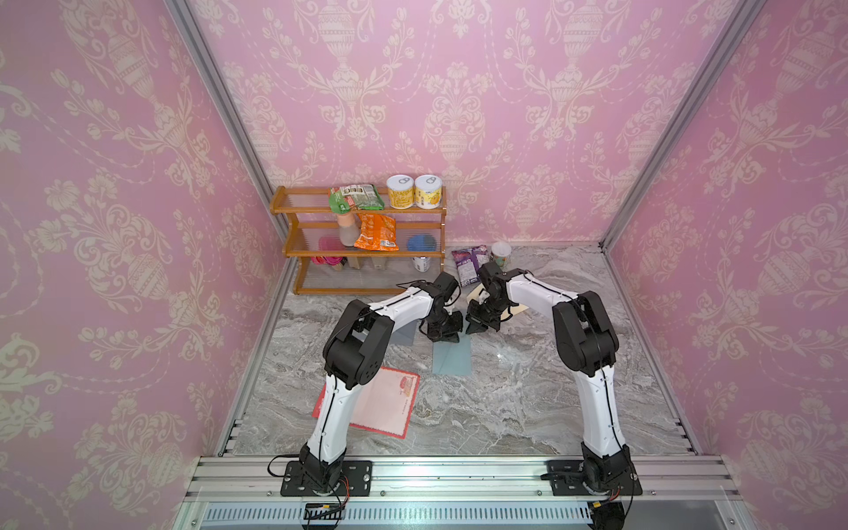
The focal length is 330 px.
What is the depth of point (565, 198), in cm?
110.2
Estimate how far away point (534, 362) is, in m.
0.934
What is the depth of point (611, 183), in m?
1.061
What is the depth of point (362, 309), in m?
0.592
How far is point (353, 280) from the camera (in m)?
1.116
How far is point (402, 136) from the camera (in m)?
0.935
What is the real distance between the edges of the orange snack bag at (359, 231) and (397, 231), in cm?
11.7
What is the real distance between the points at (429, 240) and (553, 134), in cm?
47.7
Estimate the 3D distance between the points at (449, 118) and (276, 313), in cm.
80.2
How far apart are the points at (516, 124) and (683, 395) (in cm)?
86.8
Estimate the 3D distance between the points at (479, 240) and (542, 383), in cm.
57.1
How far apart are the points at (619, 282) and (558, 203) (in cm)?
36.5
